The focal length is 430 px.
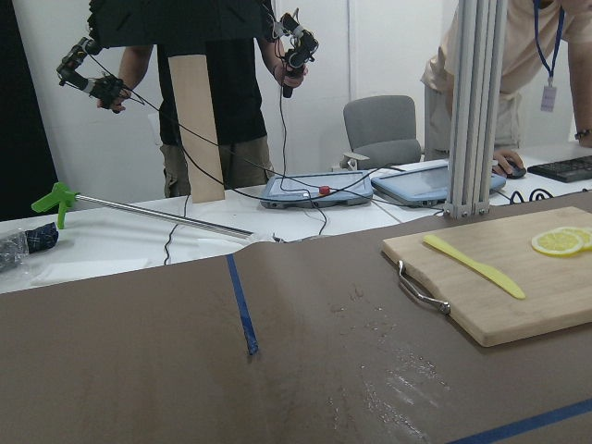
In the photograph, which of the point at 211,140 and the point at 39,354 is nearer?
the point at 39,354

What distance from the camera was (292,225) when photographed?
1015mm

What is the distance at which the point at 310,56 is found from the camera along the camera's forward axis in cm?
122.0

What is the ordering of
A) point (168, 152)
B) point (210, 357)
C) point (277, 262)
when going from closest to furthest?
point (210, 357) → point (277, 262) → point (168, 152)

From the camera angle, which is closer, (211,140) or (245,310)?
(245,310)

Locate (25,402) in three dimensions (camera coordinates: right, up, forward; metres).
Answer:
(-0.248, -0.163, 0.391)

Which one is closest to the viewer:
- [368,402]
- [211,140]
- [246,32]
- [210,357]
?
[368,402]

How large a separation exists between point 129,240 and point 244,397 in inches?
28.30

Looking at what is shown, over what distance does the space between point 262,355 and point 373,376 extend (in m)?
0.11

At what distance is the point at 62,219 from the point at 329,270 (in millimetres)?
836

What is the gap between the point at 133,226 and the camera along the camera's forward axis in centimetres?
109.0

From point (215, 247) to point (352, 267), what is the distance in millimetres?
390

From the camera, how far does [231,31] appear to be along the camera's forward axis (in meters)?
1.10

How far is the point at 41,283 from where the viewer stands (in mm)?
831

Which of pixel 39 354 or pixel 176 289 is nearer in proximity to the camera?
pixel 39 354

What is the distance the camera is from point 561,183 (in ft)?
3.77

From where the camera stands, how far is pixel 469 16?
59.4cm

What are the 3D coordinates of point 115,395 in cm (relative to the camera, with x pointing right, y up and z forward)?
(-16.6, -15.6, 39.2)

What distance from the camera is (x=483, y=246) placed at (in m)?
0.57

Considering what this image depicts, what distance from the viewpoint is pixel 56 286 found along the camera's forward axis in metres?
0.60

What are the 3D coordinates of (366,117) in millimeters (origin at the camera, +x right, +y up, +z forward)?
(373, 572, 2288)

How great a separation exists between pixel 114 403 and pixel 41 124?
2.11m

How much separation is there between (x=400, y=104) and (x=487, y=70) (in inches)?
70.66
